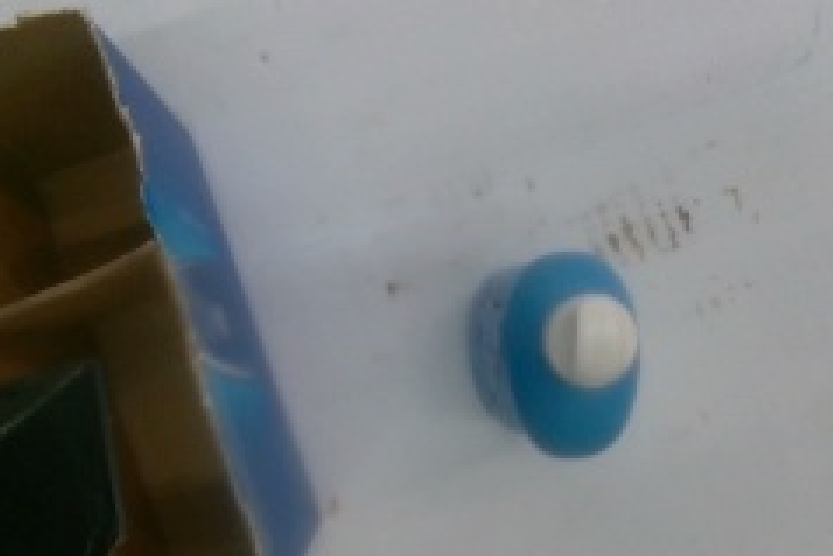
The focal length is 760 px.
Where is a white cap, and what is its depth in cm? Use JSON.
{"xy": [589, 337], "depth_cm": 26.1}
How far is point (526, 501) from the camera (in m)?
0.462
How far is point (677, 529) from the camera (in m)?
0.464
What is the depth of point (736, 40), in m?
0.452
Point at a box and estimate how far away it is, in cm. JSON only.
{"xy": [33, 162], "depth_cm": 42.1}
